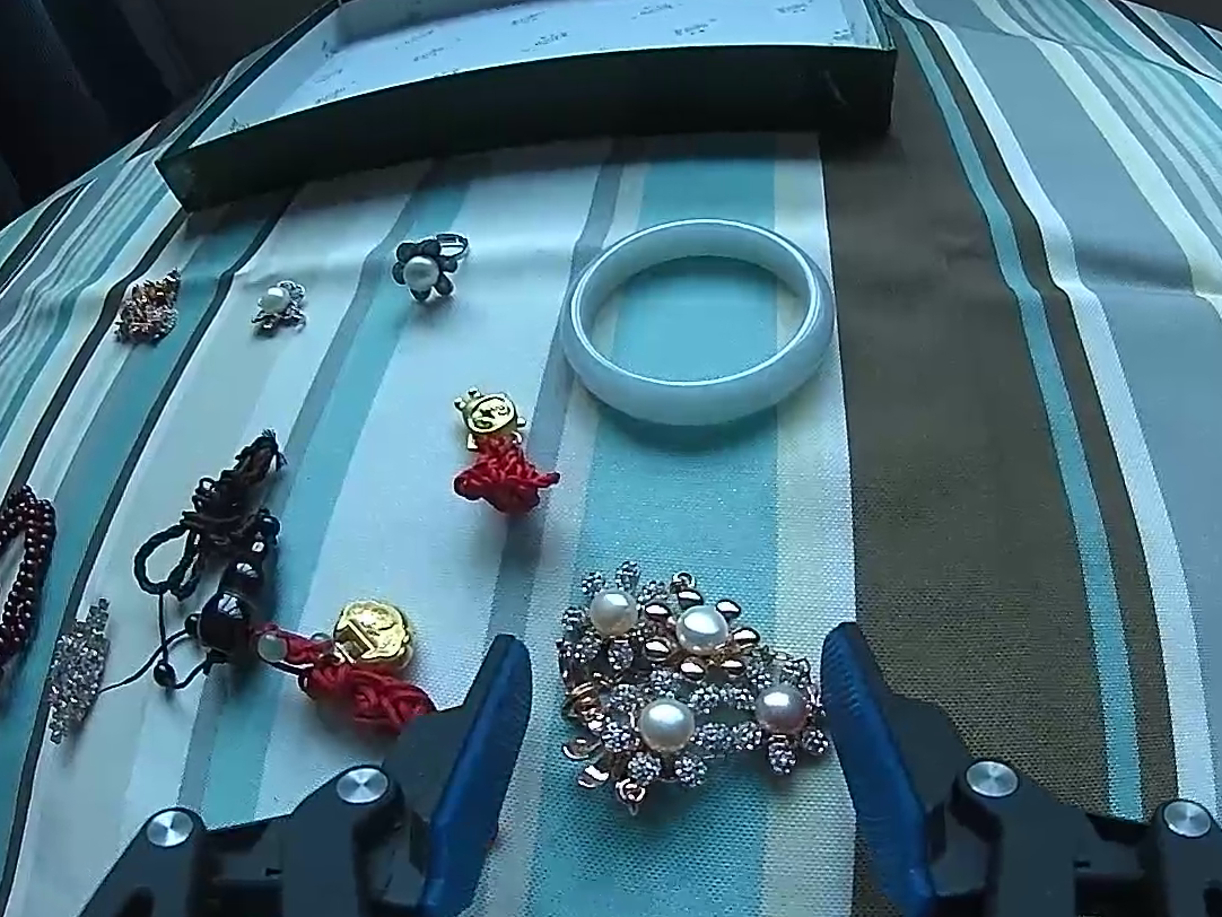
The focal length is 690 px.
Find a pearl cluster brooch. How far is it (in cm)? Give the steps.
Location: (671, 690)
Edges: (565, 704), (775, 651)
Size in the image = √((775 − 565)² + (704 − 651)²) = 217 px
True size ≈ 4.1 cm
Depth = focal length × true size / size in the image = 690 × 4.1 / 217 = 13.0 cm
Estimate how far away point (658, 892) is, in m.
0.109
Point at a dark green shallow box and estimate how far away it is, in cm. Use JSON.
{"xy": [803, 59], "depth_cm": 20.4}
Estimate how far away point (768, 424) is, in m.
0.161
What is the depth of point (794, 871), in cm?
10.9
